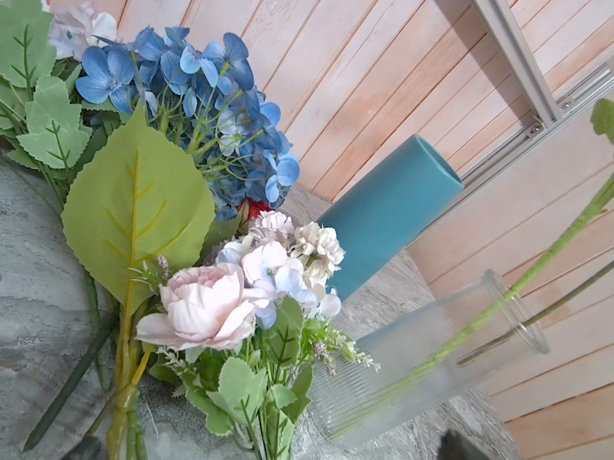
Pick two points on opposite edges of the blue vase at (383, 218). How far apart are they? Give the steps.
Actual span ≈ 8.1 cm
Endpoints: (354, 185), (407, 245)
Apparent span = √((407 - 354)² + (245 - 185)²) = 80 px
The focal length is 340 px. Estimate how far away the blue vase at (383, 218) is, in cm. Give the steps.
Depth = focal length · actual span / apparent span = 340 · 8.1 / 80 = 34.4 cm
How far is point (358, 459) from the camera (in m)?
0.349
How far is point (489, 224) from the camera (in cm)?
77.9
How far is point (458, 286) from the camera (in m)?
0.806
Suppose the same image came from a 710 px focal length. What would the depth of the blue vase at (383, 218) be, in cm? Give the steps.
Depth = focal length · actual span / apparent span = 710 · 8.1 / 80 = 71.9 cm
